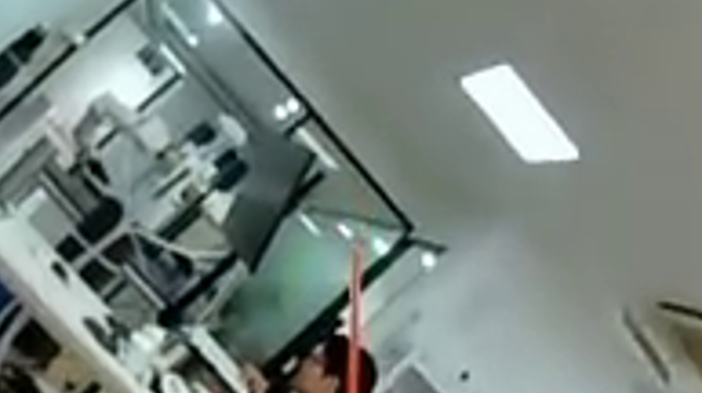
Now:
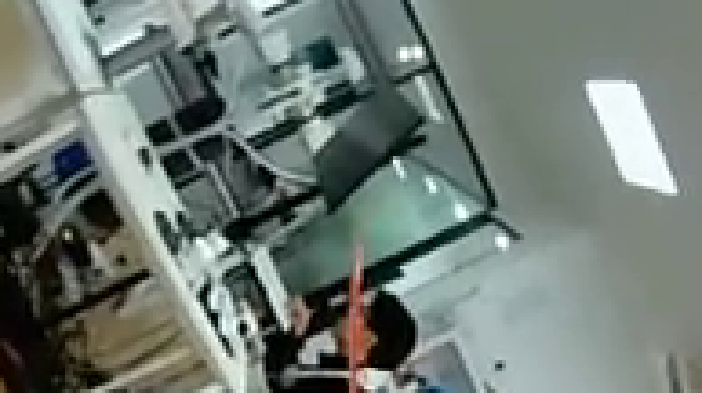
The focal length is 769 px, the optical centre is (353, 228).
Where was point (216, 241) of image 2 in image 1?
[152, 333]
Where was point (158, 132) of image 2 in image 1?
[67, 249]
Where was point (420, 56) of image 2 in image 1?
[296, 108]
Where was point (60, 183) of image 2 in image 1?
out of view
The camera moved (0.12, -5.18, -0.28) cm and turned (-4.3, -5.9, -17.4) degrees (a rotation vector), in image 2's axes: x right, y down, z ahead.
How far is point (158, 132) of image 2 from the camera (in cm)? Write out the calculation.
Match in image 1: (67, 249)
Lens distortion: too large to triangulate
Estimated depth ≈ 290.2 cm
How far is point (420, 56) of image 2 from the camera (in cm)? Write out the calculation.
Match in image 1: (296, 108)
Lens distortion: small
With the camera's turn undone = (296, 108) rotated by (4.3, 5.9, 17.4) degrees = (422, 49)
Shift in y = 49 − 56 = -7 px, too small to triangulate
Estimated depth ≈ 566.3 cm
